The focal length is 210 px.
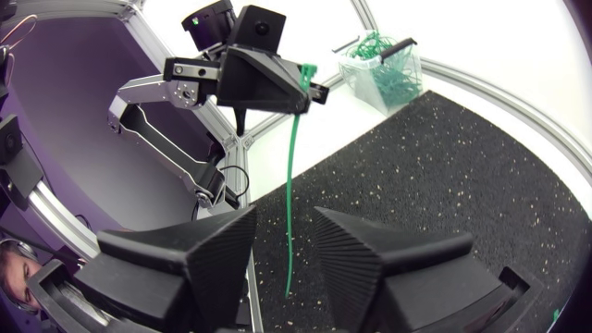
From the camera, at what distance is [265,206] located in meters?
0.505

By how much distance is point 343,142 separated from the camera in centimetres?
53.4

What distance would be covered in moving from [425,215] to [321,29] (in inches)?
28.34

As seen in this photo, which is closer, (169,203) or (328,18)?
(328,18)

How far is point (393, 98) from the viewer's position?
1.556ft

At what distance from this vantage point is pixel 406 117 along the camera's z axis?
0.448m

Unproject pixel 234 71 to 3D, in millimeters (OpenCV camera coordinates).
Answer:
(-41, -65, 150)

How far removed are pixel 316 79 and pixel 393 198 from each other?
1.988 feet

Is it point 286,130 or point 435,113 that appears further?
point 286,130

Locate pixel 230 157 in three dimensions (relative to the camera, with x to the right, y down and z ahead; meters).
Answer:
(-0.208, 0.006, 0.757)

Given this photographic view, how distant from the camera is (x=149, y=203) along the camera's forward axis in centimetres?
145.8

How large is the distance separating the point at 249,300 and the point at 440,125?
0.520 metres

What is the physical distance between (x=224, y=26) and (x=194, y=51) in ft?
1.854

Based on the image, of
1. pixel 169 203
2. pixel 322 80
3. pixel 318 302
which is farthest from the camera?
pixel 169 203

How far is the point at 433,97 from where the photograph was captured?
436 millimetres

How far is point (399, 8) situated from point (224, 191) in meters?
0.766

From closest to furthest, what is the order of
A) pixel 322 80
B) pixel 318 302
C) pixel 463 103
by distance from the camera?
pixel 318 302 → pixel 463 103 → pixel 322 80

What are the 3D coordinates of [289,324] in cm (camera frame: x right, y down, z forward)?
(0.4, 27.3, 26.1)

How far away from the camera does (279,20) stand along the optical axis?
0.578 feet

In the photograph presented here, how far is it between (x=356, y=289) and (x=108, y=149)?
1.941m

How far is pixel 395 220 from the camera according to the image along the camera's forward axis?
0.993 feet

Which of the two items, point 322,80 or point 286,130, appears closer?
point 286,130

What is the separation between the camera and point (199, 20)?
197mm
